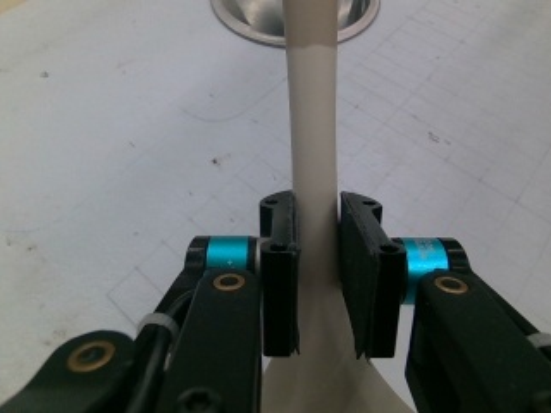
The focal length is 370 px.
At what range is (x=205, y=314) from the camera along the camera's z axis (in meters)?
0.061

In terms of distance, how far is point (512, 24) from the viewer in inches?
12.26

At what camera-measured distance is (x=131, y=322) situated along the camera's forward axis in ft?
0.612

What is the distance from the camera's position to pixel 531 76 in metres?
0.280

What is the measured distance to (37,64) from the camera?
0.280 meters

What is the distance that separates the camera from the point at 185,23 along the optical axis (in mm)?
306

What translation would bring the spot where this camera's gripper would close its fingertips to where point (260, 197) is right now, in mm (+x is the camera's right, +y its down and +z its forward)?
(-21, -12, 112)

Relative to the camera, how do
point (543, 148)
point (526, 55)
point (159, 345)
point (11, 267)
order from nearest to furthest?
point (159, 345) → point (11, 267) → point (543, 148) → point (526, 55)

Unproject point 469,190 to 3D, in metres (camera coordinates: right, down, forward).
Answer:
(0.120, -0.010, 0.228)

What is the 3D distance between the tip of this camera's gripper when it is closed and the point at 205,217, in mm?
117

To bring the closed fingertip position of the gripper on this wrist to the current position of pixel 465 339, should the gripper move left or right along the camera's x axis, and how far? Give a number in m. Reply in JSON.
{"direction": "right", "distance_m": 0.017}

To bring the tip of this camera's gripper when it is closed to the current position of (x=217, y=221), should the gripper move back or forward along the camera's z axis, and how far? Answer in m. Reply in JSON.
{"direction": "forward", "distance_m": 0.103}

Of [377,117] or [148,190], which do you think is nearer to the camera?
[148,190]

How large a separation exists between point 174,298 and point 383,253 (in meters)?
0.043

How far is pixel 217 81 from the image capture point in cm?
27.2

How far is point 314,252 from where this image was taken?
0.102m

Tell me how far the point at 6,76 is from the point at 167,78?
0.119 m

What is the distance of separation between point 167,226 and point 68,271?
0.185 feet

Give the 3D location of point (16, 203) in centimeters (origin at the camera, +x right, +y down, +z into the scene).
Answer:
(-15.3, -0.2, 22.0)

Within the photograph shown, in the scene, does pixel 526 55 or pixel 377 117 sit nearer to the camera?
pixel 377 117

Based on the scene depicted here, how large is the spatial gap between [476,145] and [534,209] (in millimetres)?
54

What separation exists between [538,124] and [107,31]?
0.333m

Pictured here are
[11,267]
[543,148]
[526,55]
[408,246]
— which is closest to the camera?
[408,246]

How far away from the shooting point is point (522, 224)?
21.6 centimetres

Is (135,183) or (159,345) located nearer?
(159,345)

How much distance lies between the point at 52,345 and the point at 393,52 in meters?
0.297

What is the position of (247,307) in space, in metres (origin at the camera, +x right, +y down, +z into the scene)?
(-0.005, 0.017, 0.063)
